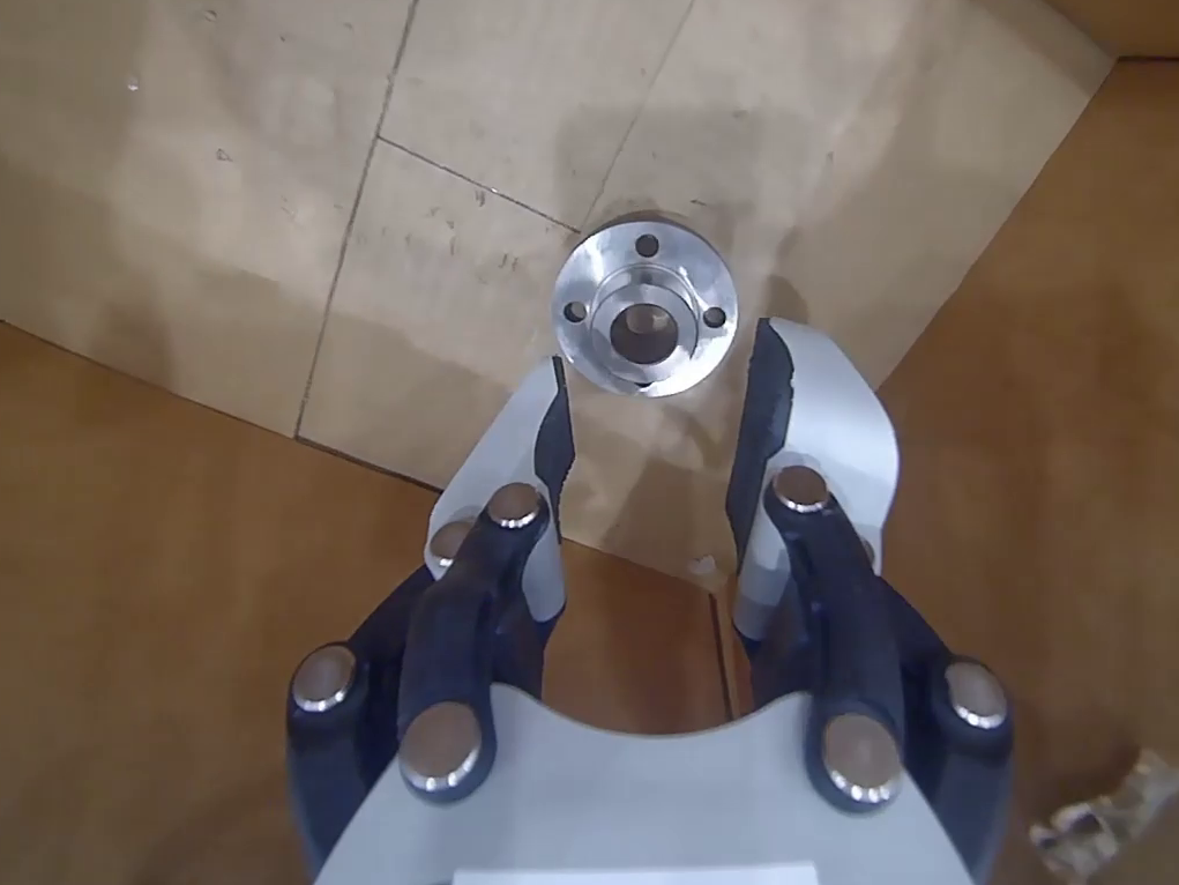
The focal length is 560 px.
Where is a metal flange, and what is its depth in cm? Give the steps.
Pixel: (644, 315)
Edge pixels: (579, 243), (709, 373)
Span in the image = √((709 - 579)² + (373 - 243)²) = 184 px
Actual span ≈ 5.3 cm
Depth = focal length · actual span / span in the image = 560 · 5.3 / 184 = 16.1 cm
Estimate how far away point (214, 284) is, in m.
0.166
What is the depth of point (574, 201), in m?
0.159
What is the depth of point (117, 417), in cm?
16.7
